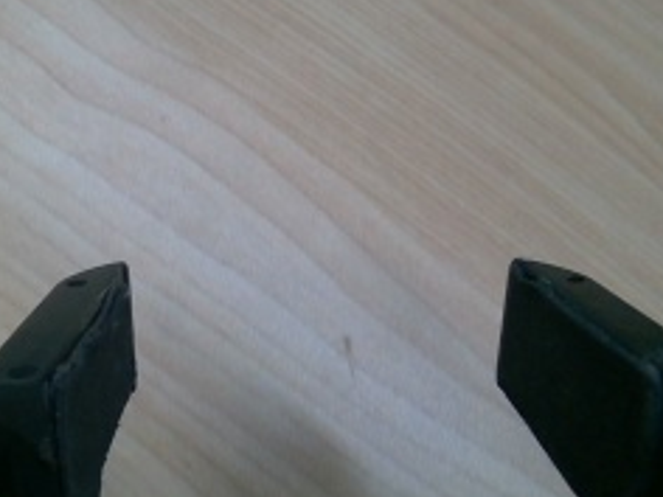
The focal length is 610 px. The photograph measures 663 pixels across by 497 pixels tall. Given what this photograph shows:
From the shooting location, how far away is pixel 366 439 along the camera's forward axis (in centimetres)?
14.0

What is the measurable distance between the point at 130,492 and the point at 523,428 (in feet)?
0.31

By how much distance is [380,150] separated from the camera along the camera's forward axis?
17.7 cm

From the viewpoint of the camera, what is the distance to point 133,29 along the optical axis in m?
0.17

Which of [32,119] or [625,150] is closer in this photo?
[32,119]

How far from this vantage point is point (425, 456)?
0.14 m

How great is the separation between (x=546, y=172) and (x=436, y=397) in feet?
0.27

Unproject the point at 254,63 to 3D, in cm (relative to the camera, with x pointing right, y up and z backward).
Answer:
(-2.3, 5.4, -17.8)

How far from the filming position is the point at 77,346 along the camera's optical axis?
0.230ft

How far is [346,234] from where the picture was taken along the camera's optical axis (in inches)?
6.35

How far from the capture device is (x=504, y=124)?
195 mm

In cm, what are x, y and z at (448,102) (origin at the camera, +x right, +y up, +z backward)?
(3.5, 4.5, -19.2)

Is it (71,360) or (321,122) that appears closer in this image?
(71,360)

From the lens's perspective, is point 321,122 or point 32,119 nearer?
point 32,119

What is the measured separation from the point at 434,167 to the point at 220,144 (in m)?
0.06

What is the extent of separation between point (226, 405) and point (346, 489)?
1.27 inches

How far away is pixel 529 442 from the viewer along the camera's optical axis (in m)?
0.15

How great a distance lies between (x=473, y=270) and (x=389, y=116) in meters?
0.05

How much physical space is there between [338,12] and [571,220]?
0.10m

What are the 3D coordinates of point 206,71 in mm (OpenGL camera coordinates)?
(-36, 50, -171)

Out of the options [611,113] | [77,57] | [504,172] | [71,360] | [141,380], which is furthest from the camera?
[611,113]

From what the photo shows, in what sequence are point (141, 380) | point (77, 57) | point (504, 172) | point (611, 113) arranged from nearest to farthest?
point (141, 380) → point (77, 57) → point (504, 172) → point (611, 113)

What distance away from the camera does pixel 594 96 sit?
0.697ft
